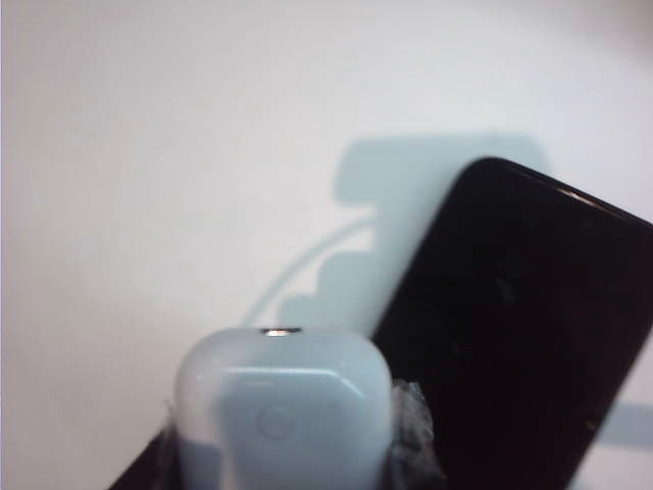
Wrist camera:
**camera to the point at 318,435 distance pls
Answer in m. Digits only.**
0.09

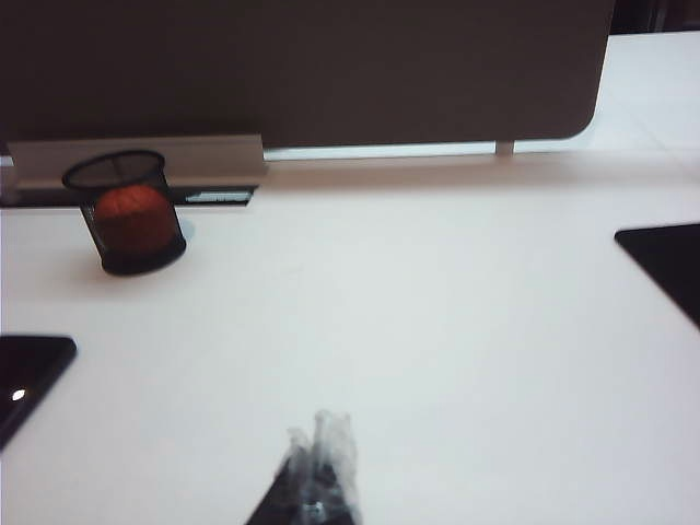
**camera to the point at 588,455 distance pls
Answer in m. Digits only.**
0.29

